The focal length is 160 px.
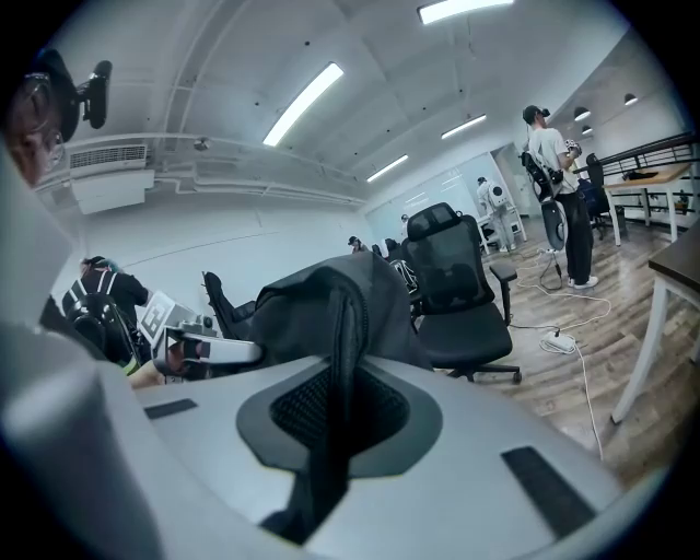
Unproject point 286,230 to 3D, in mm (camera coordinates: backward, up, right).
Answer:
(-3036, 912, -1241)

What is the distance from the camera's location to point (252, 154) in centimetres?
232.0

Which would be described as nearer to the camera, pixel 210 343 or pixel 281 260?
pixel 210 343

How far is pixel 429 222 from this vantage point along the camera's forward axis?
1.02 meters

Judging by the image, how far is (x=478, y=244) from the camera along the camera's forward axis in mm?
855

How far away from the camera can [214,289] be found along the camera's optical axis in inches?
63.16

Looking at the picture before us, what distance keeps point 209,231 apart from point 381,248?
8.288 feet

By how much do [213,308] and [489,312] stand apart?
252.3cm

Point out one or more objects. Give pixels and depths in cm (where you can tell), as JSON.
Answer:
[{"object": "strap", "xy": [339, 351]}, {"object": "chair", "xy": [461, 294], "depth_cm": 96.3}]

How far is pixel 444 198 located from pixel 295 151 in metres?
4.07

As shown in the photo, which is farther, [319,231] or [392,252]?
[319,231]

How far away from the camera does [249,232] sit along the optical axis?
246.8 cm

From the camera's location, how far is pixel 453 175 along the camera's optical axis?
3.79m

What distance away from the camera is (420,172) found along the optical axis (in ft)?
13.84

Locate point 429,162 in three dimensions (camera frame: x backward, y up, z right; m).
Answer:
(-4.009, 3.370, 2.332)

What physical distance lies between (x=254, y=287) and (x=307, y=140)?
10.307 ft

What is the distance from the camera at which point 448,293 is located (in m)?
1.01

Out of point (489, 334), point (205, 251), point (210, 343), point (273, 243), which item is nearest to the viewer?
point (210, 343)
